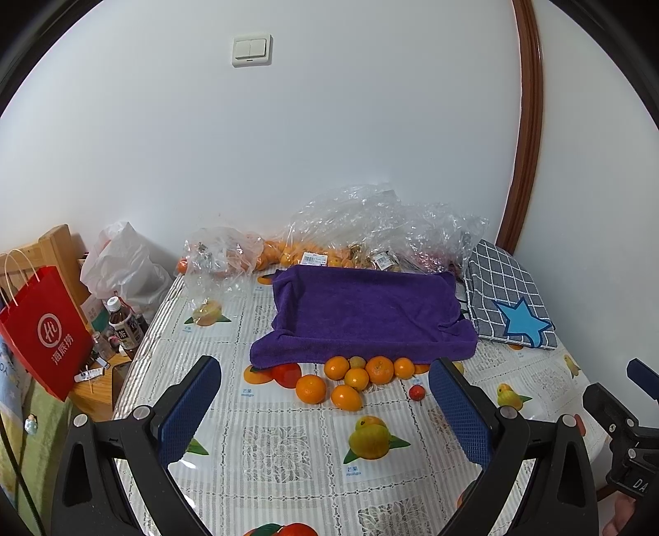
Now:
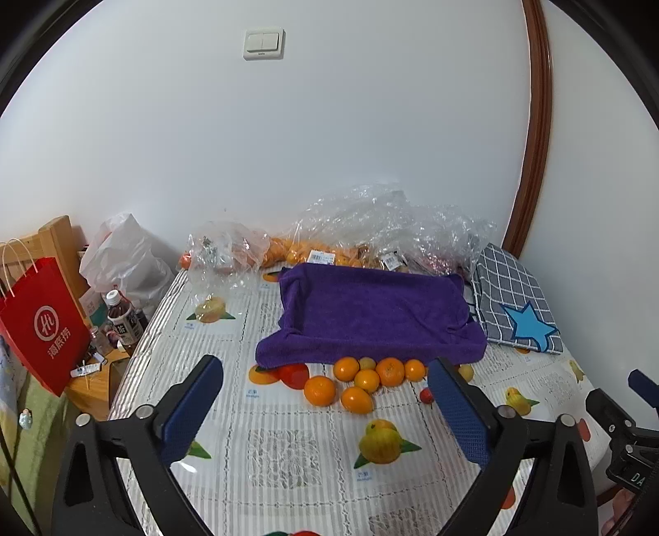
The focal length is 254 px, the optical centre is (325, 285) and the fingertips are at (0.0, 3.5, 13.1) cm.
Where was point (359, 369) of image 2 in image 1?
[349, 368]
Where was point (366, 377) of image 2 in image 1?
[356, 375]
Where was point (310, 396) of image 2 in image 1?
[301, 394]
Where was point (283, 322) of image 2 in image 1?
[276, 324]
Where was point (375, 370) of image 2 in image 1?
[365, 369]
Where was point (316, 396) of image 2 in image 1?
[307, 394]
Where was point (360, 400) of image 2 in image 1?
[349, 398]
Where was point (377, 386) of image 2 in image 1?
[367, 383]
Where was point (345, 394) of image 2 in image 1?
[335, 392]
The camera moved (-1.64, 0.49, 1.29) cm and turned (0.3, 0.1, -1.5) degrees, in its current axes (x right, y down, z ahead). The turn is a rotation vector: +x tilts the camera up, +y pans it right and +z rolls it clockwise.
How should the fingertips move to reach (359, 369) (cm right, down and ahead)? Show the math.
Match in image 1: (349, 368)
Lens distortion: small
Without the rotation = (349, 368) rotated by (-0.3, -0.1, 1.5) degrees = (346, 370)
Disparity in x = 346 − 359 = -13 px
Pixels from centre = 346 − 325 = 21 px
Depth = (focal length × move right − pixels from centre × move ahead) / disparity = (254 × (-1.64) − 21 × 1.29) / (-13) = (-416.56 − 27.09) / (-13) = -443.65 / (-13) = 34.1 cm
Right of the camera ≈ 4.8 cm
Down from the camera ≈ 11.8 cm
From the fingertips = (right, down, depth) − fingertips = (4.8, 11.8, 34.1) − (0.0, 3.5, 13.1) = (4.8, 8.3, 21.0) cm
Would the fingertips close on that exact spot? no
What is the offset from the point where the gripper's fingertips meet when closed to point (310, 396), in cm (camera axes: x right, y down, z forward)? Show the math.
Match in image 1: (301, 394)
Lens distortion: too large to triangulate
Depth ≈ 28.9 cm
Right of the camera ≈ -1.8 cm
Down from the camera ≈ 13.6 cm
From the fingertips = (right, down, depth) − fingertips = (-1.8, 13.6, 28.9) − (0.0, 3.5, 13.1) = (-1.8, 10.1, 15.8) cm
Would the fingertips close on that exact spot? no
